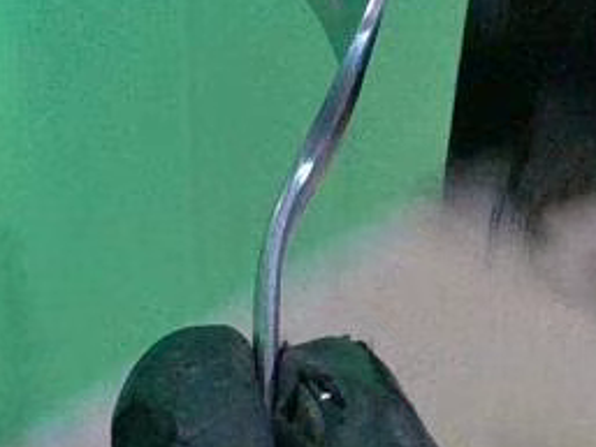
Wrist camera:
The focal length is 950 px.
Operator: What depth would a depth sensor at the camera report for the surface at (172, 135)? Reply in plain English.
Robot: That's 31.2 cm.
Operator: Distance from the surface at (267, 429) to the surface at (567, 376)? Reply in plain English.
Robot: It comes to 32.0 cm.
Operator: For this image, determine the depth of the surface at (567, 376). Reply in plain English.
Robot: About 37.6 cm from the camera.
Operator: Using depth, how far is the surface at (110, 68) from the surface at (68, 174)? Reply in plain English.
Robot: Estimated: 3.4 cm.
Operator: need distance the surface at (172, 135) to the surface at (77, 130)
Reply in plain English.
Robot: Best guess: 3.9 cm.
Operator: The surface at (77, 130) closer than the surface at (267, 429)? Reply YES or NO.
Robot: NO
